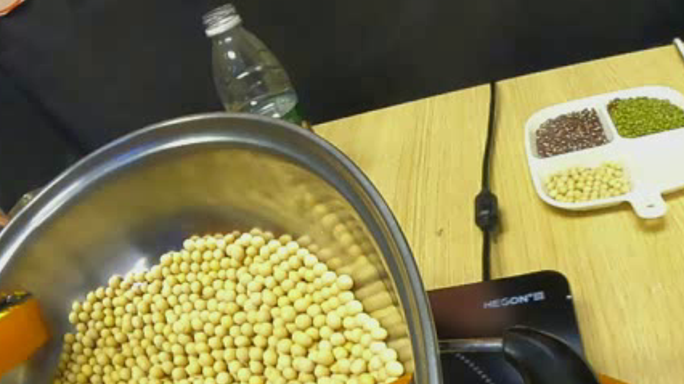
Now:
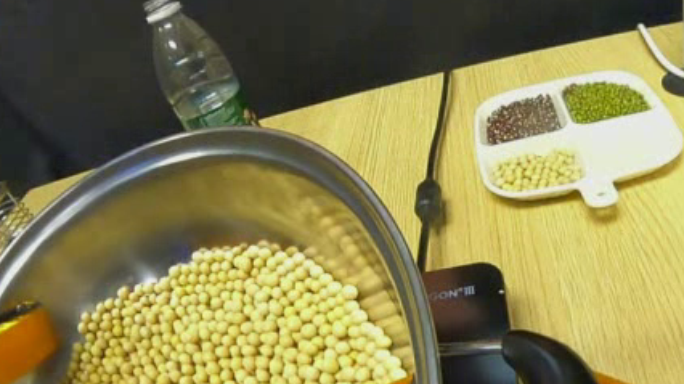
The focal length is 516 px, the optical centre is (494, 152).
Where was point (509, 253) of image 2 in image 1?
[565, 261]
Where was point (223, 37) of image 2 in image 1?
[280, 50]
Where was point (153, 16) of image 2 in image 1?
[212, 30]
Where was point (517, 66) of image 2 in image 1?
[560, 79]
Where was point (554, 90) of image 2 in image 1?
[599, 105]
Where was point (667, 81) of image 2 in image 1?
out of view
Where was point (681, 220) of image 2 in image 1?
out of view
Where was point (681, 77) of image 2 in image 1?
out of view
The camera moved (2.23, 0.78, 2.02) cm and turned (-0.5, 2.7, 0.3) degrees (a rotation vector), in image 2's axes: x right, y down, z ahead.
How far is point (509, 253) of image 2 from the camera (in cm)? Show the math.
Same point in image 1: (565, 261)
Lens distortion: too large to triangulate
Estimated depth ≈ 31.6 cm
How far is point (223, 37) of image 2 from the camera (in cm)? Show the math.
Same point in image 1: (280, 50)
Lens distortion: too large to triangulate
Estimated depth ≈ 60.5 cm
